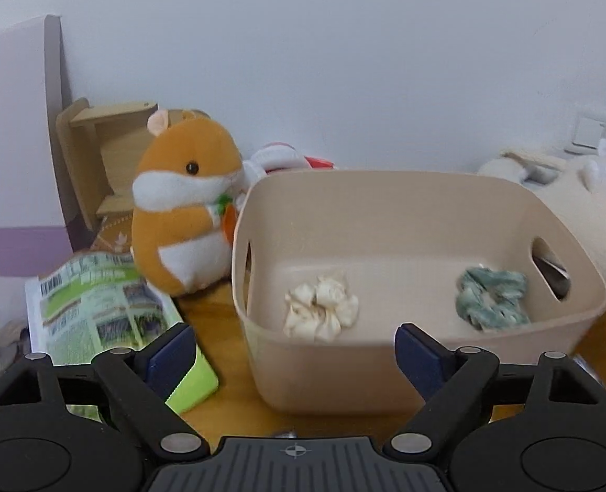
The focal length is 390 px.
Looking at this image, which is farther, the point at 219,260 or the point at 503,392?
the point at 219,260

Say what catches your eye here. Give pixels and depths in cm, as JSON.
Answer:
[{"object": "wooden tabletop", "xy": [240, 396], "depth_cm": 31.4}, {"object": "plain white wall", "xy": [297, 24], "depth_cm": 43.9}, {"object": "orange-and-white hamster plush", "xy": [185, 203], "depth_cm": 32.9}, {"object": "green scrunchie", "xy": [491, 305], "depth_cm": 36.7}, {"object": "cream scrunchie", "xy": [321, 309], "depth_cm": 35.6}, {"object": "container", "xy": [412, 207], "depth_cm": 40.2}]

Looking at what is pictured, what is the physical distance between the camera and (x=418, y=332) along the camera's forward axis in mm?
132

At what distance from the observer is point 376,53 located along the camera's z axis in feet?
1.528

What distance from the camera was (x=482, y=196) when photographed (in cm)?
39.3

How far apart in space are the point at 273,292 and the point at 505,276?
0.809 feet

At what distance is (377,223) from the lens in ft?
1.348

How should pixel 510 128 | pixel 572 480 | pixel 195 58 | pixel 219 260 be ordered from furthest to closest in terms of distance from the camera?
1. pixel 510 128
2. pixel 195 58
3. pixel 219 260
4. pixel 572 480

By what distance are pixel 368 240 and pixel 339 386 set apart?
20.0 centimetres

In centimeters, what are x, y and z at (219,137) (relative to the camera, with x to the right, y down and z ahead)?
(-7.6, -9.9, 34.0)

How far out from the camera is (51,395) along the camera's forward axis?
0.069m

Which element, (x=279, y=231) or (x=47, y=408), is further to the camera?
(x=279, y=231)

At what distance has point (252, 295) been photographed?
0.340 metres

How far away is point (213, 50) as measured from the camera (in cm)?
45.4

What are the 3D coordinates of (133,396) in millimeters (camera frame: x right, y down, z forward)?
(-37, 33, 75)

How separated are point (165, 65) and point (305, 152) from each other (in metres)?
0.235

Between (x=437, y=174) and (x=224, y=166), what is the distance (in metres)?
0.213

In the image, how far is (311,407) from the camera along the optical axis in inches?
11.22
